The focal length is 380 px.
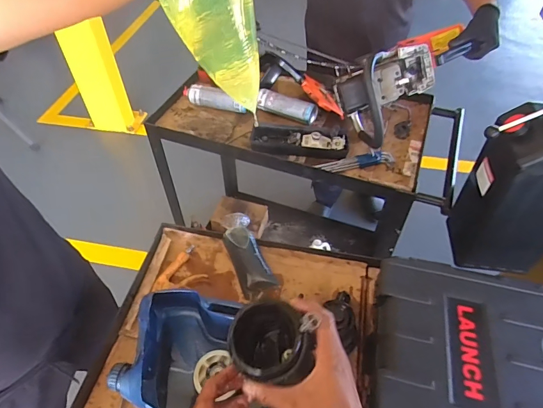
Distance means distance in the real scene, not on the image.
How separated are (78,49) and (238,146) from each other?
5.268ft

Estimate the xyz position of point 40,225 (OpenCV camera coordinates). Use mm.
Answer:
(-411, 37, 661)

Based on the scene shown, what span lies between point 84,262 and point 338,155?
70.1cm

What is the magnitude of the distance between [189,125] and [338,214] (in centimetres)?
97.7

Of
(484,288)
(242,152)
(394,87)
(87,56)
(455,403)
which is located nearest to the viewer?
(455,403)

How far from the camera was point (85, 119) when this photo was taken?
8.224 ft

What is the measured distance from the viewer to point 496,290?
674 millimetres

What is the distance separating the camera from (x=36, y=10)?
441 mm

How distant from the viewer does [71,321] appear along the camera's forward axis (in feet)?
2.332

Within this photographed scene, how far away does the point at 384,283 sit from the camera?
691 millimetres

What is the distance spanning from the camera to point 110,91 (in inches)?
88.68

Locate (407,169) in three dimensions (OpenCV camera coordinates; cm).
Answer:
(37.1, -9.5, 104.9)

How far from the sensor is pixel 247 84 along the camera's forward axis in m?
0.316

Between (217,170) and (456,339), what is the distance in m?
1.334

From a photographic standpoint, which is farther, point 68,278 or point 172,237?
point 172,237

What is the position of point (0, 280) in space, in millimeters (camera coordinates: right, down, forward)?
(-387, 109, 529)

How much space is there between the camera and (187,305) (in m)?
0.773

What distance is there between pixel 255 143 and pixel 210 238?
34.2cm

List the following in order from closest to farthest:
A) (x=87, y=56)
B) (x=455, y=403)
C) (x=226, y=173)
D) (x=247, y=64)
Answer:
(x=247, y=64), (x=455, y=403), (x=226, y=173), (x=87, y=56)

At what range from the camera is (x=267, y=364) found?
53.1cm

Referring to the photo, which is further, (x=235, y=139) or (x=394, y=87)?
(x=235, y=139)

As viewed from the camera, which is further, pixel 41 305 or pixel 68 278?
pixel 68 278

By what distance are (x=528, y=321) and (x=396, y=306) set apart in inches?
8.38
